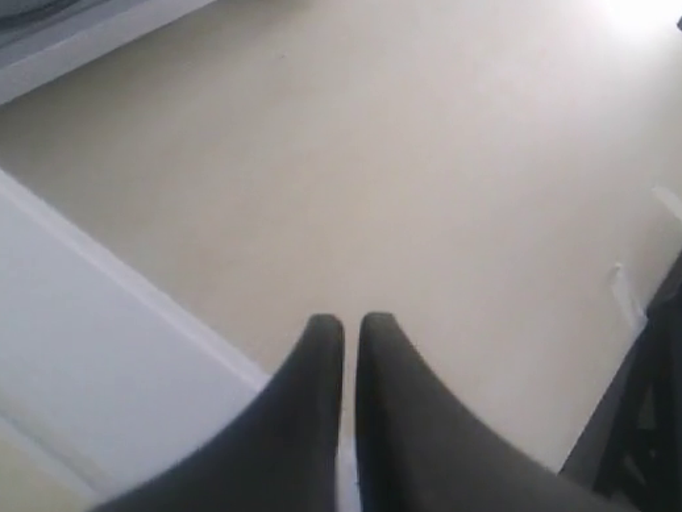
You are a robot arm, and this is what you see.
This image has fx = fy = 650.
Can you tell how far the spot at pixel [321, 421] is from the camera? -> The camera is 0.082 m from the spot at pixel [321, 421].
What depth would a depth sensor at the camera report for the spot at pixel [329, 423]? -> 0.083 m from the camera.
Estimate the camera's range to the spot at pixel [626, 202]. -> The depth is 0.568 m.
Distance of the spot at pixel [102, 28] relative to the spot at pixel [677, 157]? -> Around 0.515 m, point to point.
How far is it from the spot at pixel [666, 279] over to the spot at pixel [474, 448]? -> I get 0.542 m.
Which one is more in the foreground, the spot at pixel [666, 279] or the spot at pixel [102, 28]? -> I'd say the spot at pixel [102, 28].
